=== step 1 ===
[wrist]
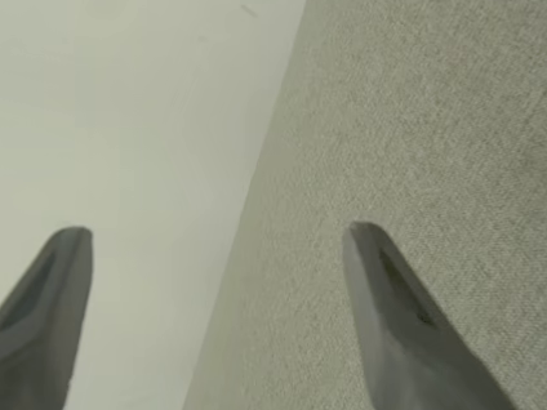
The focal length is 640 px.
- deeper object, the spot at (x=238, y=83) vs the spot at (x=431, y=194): spot at (x=238, y=83)
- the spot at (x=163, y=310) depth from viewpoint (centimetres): 79.0
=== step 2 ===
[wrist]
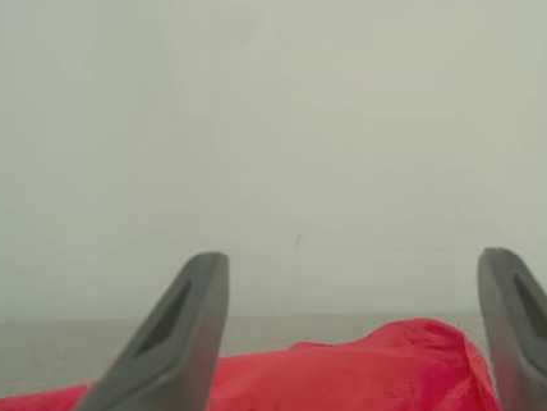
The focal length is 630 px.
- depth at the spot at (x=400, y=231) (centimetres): 56.2
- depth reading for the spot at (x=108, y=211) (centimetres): 62.9
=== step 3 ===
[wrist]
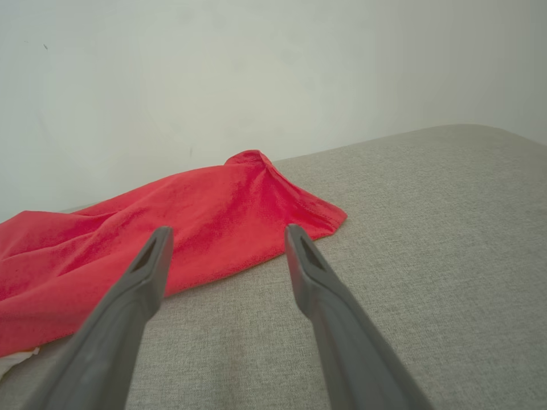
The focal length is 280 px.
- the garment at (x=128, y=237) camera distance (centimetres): 22.4
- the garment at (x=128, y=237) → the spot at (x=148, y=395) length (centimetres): 12.4
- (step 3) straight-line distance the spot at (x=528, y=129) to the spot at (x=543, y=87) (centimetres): 8.0
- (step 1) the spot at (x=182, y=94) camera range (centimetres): 62.0
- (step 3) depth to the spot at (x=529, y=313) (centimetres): 17.1
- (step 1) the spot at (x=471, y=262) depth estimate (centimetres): 20.0
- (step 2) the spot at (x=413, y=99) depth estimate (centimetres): 52.6
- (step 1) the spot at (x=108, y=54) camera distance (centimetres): 58.6
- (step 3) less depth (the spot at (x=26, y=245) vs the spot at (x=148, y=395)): spot at (x=148, y=395)
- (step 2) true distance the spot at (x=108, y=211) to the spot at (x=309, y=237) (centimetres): 19.3
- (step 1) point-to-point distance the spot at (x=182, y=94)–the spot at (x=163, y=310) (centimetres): 30.0
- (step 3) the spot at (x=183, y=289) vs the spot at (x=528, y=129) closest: spot at (x=183, y=289)
